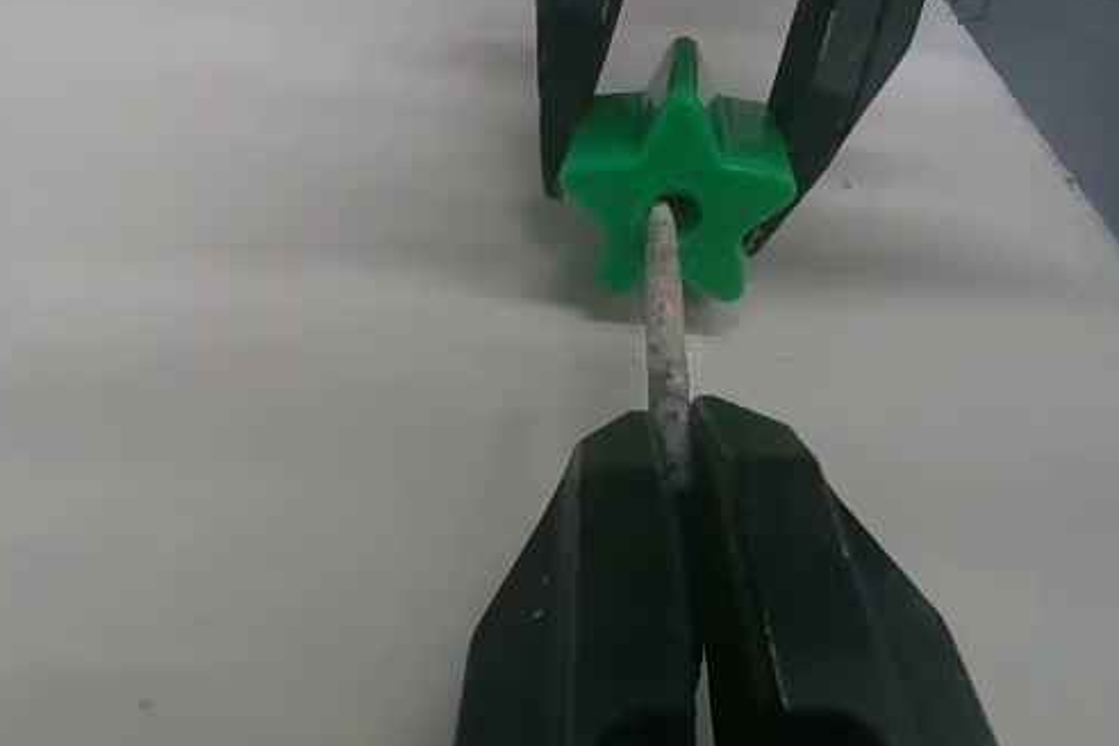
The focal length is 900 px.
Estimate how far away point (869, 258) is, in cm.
16.0
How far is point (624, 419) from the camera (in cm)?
9.0
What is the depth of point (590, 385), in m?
0.131
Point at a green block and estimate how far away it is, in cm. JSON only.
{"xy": [676, 146], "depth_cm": 12.0}
